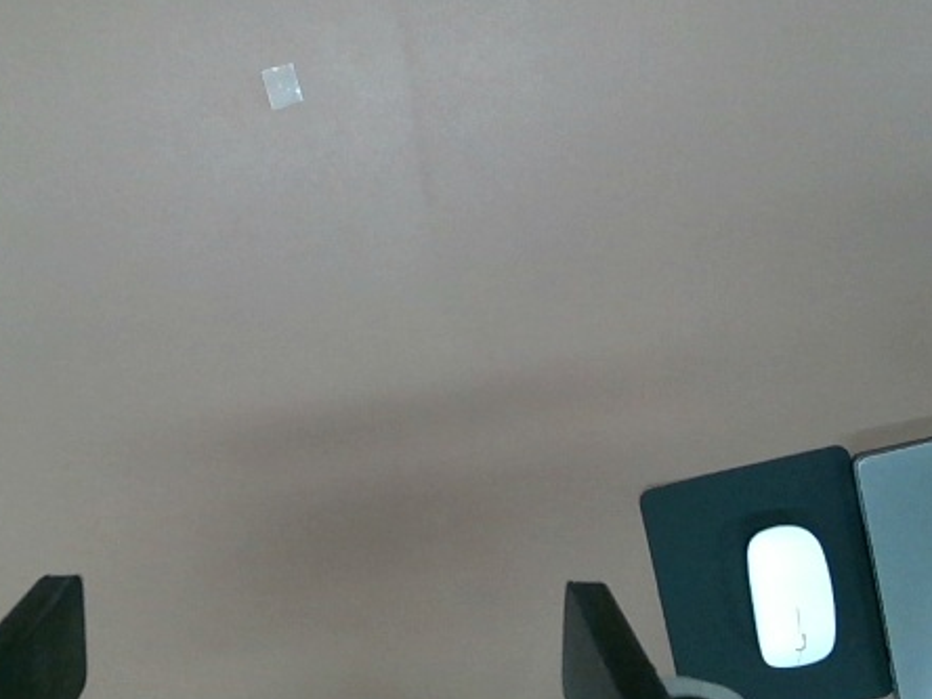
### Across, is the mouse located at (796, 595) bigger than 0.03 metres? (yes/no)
Yes

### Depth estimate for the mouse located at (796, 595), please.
Approximately 24.2 inches

